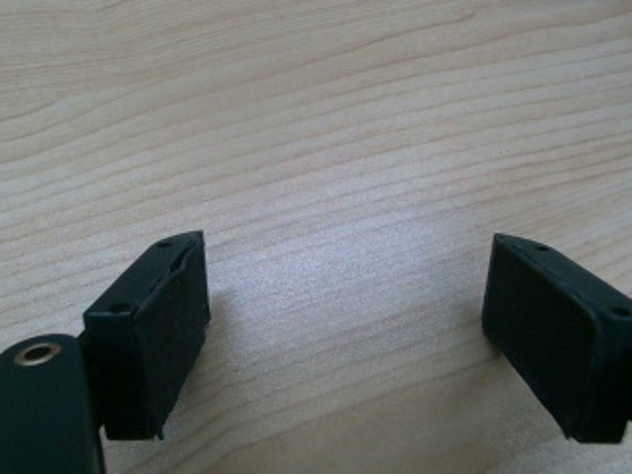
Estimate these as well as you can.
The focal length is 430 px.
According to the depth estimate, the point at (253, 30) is 6.4 in from the camera.
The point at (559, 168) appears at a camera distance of 5.2 in.
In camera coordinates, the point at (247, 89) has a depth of 5.7 in.
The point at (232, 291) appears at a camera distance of 4.3 in.
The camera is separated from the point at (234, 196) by 4.9 in.
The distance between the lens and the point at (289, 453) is 3.6 in.
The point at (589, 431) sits 2.7 in from the camera.
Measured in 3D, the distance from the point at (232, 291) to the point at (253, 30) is 4.2 in.
